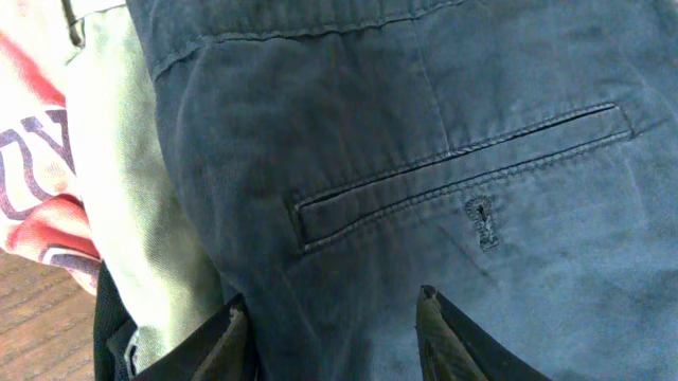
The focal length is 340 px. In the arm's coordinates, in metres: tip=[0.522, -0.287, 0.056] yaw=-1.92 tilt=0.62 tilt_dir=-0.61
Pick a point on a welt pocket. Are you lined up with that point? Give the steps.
Welt pocket: at (333, 213)
Spot straight below the gripper: (329, 309)
Gap right in the picture ≈ 0.001 m
Gap up in the picture ≈ 0.029 m
Picture right, in the arm's axes = (cos(yaw), sin(yaw)) = (cos(-1.92), sin(-1.92)) = (-0.342, -0.940)
Picture up, in the arm's axes = (-sin(yaw), cos(yaw)) = (0.940, -0.342)
Move = gap right · picture right + gap up · picture up = 0.001 · (-0.342, -0.940) + 0.029 · (0.940, -0.342) = (0.027, -0.011) m
Target = tip + move = (0.522, -0.287) + (0.027, -0.011) = (0.549, -0.298) m
Length of the move = √(0.027² + (-0.011)²) = 0.029 m
Lined up (within 0.02 m)? 0.029 ≥ 0.02, so no
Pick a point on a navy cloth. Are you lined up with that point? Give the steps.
Navy cloth: at (415, 143)
Spot straight below the gripper: (329, 309)
Gap right in the picture ≈ 0.032 m
Gap up in the picture ≈ 0.056 m
Picture right, in the arm's axes = (cos(yaw), sin(yaw)) = (cos(-1.92), sin(-1.92)) = (-0.342, -0.940)
Picture up, in the arm's axes = (-sin(yaw), cos(yaw)) = (0.940, -0.342)
Move = gap right · picture right + gap up · picture up = 0.032 · (-0.342, -0.940) + 0.056 · (0.940, -0.342) = (0.042, -0.049) m
Target = tip + move = (0.522, -0.287) + (0.042, -0.049) = (0.564, -0.336) m
Length of the move = √(0.042² + (-0.049)²) = 0.065 m
Lined up (within 0.02 m)? 0.065 ≥ 0.02, so no
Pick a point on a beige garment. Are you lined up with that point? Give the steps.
Beige garment: at (163, 273)
Spot straight below the gripper: (329, 309)
Gap right in the picture ≈ -0.050 m
Gap up in the picture ≈ 0.011 m
Picture right, in the arm's axes = (cos(yaw), sin(yaw)) = (cos(-1.92), sin(-1.92)) = (-0.342, -0.940)
Picture up, in the arm's axes = (-sin(yaw), cos(yaw)) = (0.940, -0.342)
Move = gap right · picture right + gap up · picture up = -0.050 · (-0.342, -0.940) + 0.011 · (0.940, -0.342) = (0.027, 0.043) m
Target = tip + move = (0.522, -0.287) + (0.027, 0.043) = (0.549, -0.244) m
Length of the move = √(0.027² + 0.043²) = 0.051 m
Lined up (within 0.02 m)? 0.051 ≥ 0.02, so no
